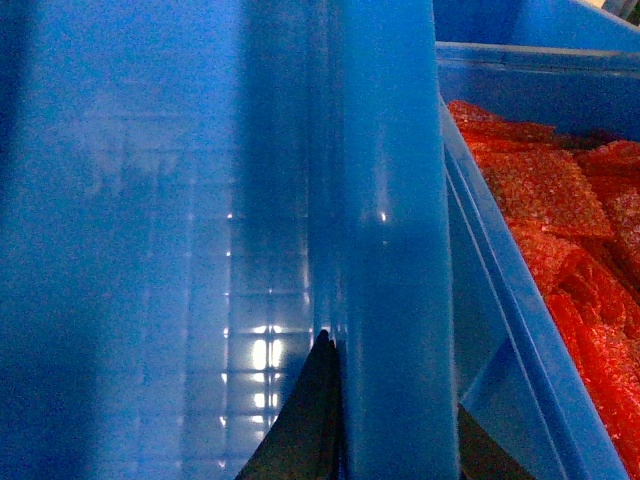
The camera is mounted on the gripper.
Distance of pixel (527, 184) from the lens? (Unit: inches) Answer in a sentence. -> Seen from the camera, pixel (527, 184) lies at a depth of 15.8 inches.
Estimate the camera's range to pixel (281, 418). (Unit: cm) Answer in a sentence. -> Pixel (281, 418) appears at a camera distance of 7.2 centimeters.
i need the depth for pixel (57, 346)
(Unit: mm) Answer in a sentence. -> The depth of pixel (57, 346) is 203 millimeters.
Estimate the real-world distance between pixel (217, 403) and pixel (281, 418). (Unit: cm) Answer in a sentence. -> Pixel (217, 403) and pixel (281, 418) sit about 14.4 centimeters from each other.
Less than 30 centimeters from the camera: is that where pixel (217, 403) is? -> yes
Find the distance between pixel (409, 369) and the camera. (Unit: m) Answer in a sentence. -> Looking through the camera, pixel (409, 369) is about 0.062 meters away.
